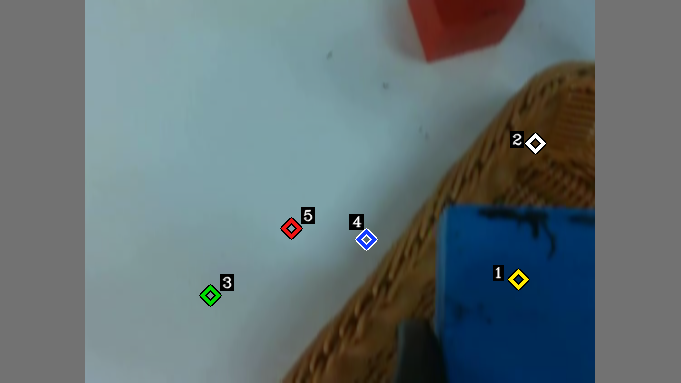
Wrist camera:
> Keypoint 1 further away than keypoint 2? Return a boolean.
false
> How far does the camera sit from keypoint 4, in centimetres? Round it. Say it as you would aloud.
thirty-four centimetres
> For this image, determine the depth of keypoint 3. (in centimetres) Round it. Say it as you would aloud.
thirty-three centimetres
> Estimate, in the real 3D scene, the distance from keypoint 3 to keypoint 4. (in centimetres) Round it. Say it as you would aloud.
ten centimetres
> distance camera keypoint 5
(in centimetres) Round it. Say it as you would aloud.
thirty-four centimetres
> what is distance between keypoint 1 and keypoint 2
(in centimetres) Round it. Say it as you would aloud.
twenty-two centimetres
